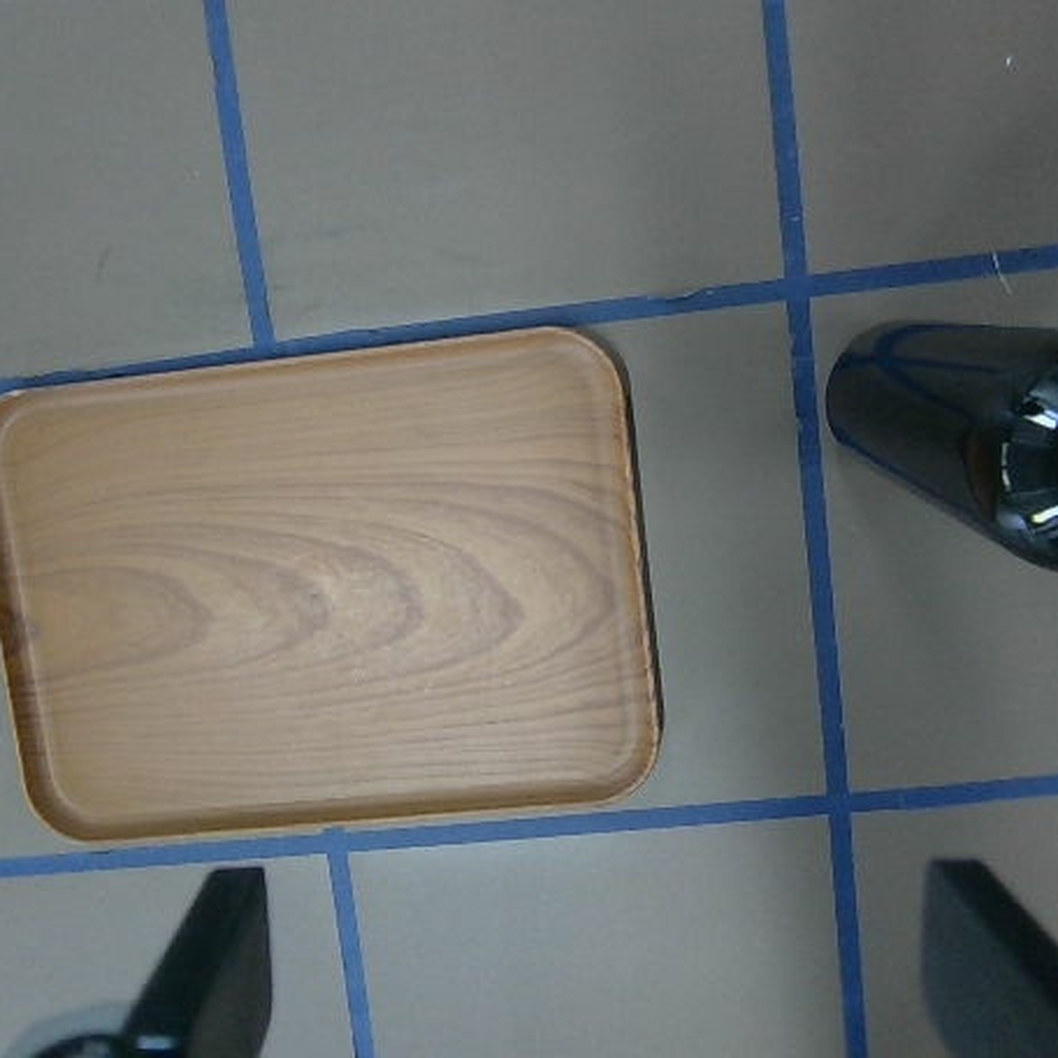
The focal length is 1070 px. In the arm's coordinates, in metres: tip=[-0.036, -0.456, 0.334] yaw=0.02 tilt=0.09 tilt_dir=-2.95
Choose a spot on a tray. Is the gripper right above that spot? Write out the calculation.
Tray: pixel (330, 588)
Spot straight below the gripper: (597, 539)
Gap right in the image: about -0.126 m
Gap up in the image: about -0.023 m
Image right, in the arm's axes = (cos(yaw), sin(yaw)) = (cos(0.02), sin(0.02)) = (1.000, 0.020)
Image up, in the arm's axes = (-sin(yaw), cos(yaw)) = (-0.020, 1.000)
Move = gap right * image right + gap up * image up = -0.126 * (1.000, 0.020) + (-0.023) * (-0.020, 1.000) = (-0.126, -0.026) m
Target = tip + move = (-0.036, -0.456) + (-0.126, -0.026) = (-0.162, -0.482) m
Length of the move = sqrt((-0.126)^2 + (-0.026)^2) = 0.129 m
Lined up (within 0.02 m)? 0.129 >= 0.02, so no
